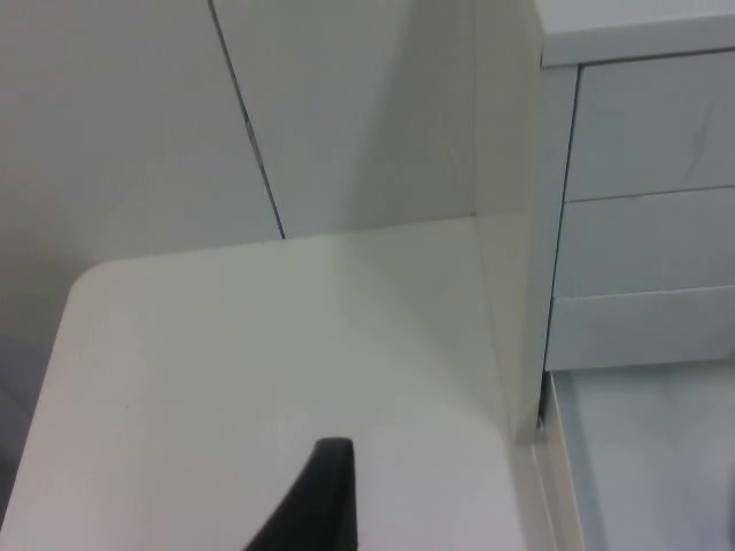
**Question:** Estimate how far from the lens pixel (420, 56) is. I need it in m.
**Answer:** 0.565

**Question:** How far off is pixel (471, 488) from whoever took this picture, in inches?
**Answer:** 20.4

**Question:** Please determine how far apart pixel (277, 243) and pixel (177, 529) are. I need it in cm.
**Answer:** 29.8

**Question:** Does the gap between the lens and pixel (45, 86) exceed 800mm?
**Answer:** No

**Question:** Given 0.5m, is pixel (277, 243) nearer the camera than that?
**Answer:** No

